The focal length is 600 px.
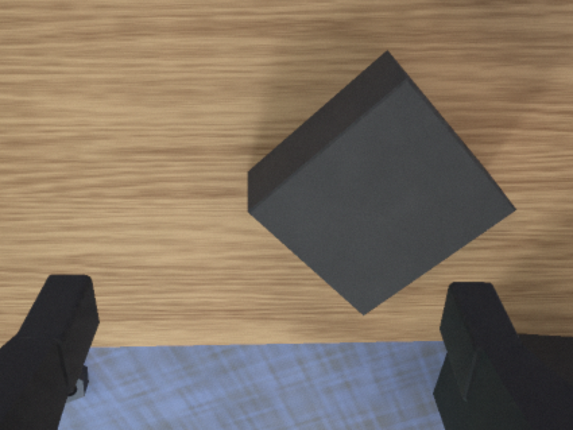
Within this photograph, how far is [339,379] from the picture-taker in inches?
12.53

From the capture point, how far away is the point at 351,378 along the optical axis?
1.044 ft

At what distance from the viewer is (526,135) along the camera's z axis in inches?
9.92

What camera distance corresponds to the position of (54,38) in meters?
0.222

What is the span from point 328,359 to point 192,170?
126 millimetres

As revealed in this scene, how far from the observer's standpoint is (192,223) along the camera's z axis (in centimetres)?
26.5

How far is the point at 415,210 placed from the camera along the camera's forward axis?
226 millimetres

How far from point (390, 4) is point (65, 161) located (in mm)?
142

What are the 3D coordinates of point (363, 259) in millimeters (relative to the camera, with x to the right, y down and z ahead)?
(30, 18, 236)

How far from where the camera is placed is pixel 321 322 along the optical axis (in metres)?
0.297

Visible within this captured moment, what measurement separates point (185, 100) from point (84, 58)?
0.040 metres

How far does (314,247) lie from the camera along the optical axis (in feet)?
0.761

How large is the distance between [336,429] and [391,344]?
0.068 meters

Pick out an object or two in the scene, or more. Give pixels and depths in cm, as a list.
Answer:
- box [375,188]: 22.0 cm

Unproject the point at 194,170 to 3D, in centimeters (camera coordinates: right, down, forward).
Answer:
(-3.9, -1.9, 25.2)
